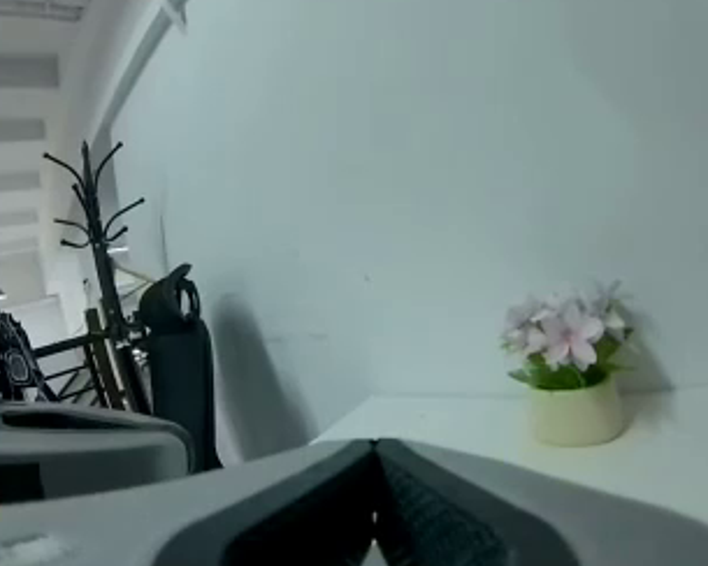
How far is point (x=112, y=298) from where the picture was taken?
1215 millimetres
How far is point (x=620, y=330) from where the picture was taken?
383 millimetres
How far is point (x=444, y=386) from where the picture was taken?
671 millimetres
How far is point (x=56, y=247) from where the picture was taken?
3751 millimetres
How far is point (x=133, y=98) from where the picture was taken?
1505 millimetres
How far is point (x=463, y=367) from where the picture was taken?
637 millimetres
